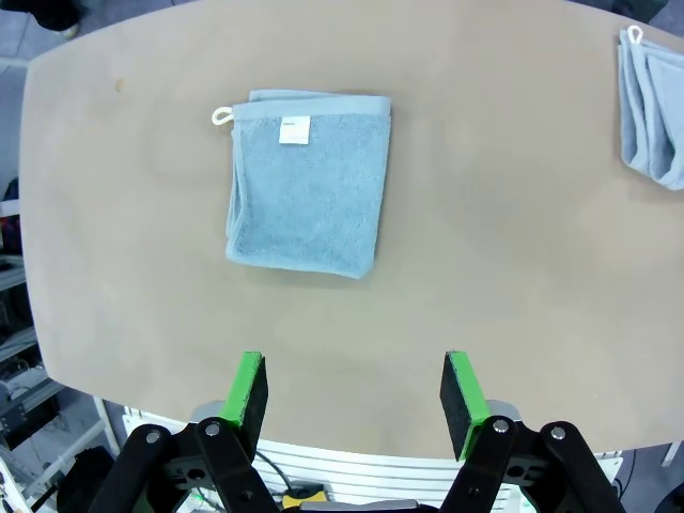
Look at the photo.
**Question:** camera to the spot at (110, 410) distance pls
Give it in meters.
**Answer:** approximately 1.726 m

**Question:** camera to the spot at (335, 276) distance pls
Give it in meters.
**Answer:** approximately 0.439 m

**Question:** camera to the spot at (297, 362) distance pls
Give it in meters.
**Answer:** approximately 0.468 m

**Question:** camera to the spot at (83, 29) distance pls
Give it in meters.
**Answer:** approximately 1.341 m

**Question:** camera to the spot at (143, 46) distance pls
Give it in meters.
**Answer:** approximately 0.415 m

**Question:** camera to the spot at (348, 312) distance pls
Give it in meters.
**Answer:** approximately 0.444 m

